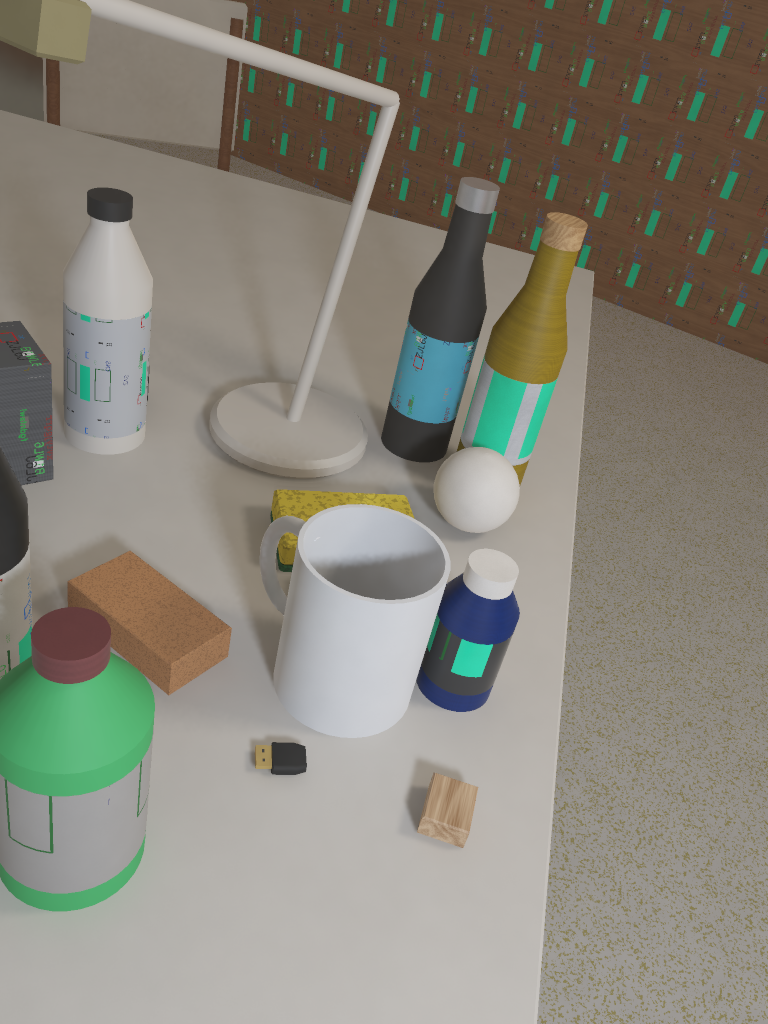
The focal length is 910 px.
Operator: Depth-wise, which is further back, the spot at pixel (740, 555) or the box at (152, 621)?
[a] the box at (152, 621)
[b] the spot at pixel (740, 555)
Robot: [b]
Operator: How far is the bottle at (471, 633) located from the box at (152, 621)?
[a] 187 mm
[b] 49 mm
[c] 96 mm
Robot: [a]
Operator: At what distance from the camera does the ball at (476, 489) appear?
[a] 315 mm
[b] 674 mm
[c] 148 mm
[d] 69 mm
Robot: [b]
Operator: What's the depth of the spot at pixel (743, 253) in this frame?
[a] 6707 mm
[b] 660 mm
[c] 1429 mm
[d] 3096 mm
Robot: [d]
